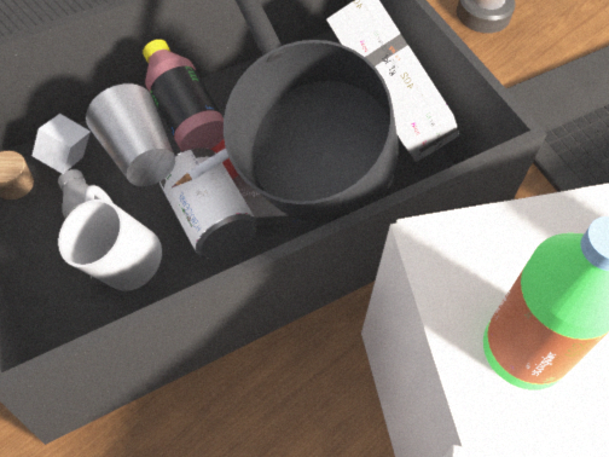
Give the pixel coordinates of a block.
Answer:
(61, 143)

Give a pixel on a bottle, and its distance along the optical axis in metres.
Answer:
(183, 98), 0.792 metres

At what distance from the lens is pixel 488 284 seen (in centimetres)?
59.5

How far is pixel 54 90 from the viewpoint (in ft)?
2.955

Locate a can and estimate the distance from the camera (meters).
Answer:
(209, 206), 0.767 meters

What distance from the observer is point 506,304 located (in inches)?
20.07

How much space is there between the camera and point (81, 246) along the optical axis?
76.7 cm

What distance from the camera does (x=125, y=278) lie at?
0.753 m

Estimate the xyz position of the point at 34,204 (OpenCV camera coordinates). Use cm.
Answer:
(-33.6, -3.0, 89.9)

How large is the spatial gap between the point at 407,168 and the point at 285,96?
223 mm

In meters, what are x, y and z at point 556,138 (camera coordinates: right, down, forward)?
(0.344, -0.123, 0.971)

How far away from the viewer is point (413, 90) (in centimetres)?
80.6

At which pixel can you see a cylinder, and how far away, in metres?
(9,174), 0.872 metres

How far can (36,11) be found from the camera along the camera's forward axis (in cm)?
197.9

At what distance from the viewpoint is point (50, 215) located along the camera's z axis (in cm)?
89.1
